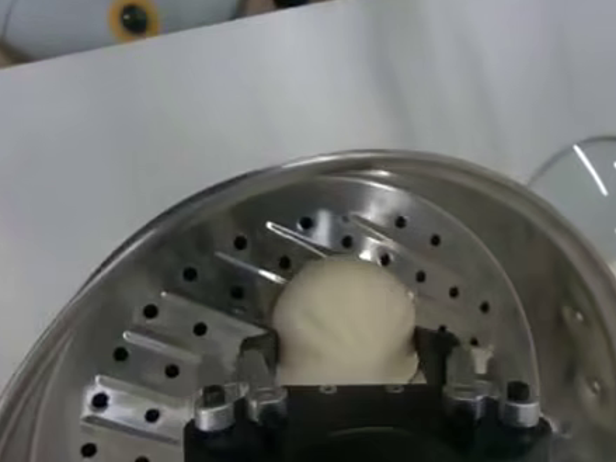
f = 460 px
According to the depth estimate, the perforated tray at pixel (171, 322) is 8.7 inches from the camera.
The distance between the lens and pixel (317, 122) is 15.5 inches.
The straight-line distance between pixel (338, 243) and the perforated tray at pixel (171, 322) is 3.6 inches.
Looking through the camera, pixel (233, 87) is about 14.7 inches away.
